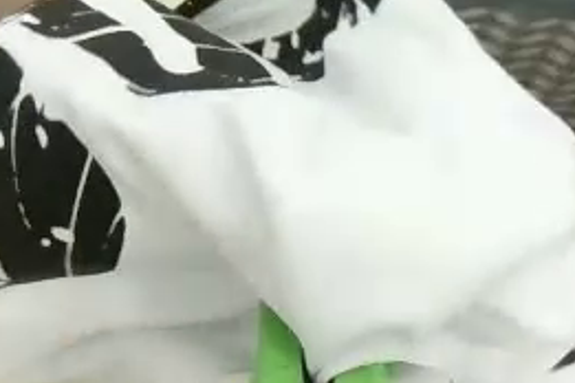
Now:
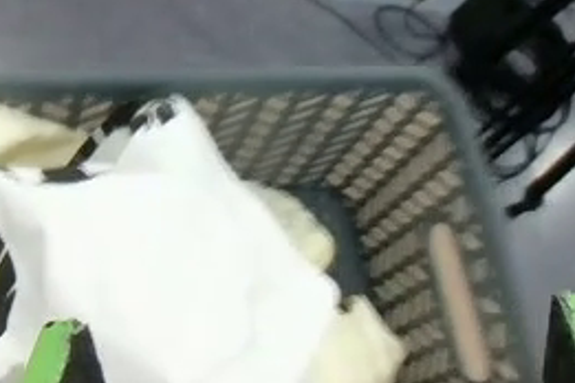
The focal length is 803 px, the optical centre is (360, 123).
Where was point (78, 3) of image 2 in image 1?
out of view
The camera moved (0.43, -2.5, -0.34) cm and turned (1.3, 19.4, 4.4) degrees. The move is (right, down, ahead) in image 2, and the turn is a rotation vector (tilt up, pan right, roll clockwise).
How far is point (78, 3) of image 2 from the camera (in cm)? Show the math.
In image 1: out of view, so can't triangulate
Estimated depth ≈ 149.6 cm
